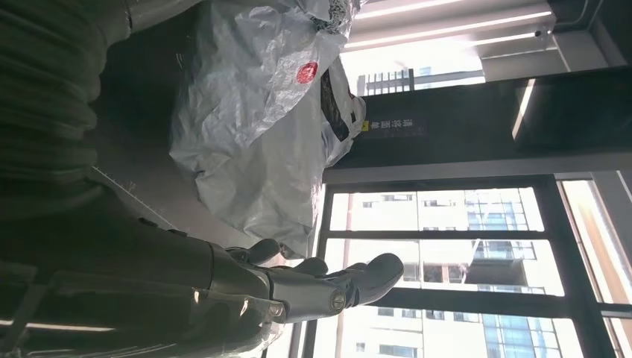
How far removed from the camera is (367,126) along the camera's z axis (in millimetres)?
504

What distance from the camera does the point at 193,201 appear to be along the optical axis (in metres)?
0.412

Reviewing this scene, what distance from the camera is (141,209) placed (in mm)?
324

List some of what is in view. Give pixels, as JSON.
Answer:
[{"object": "package", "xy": [254, 127]}]
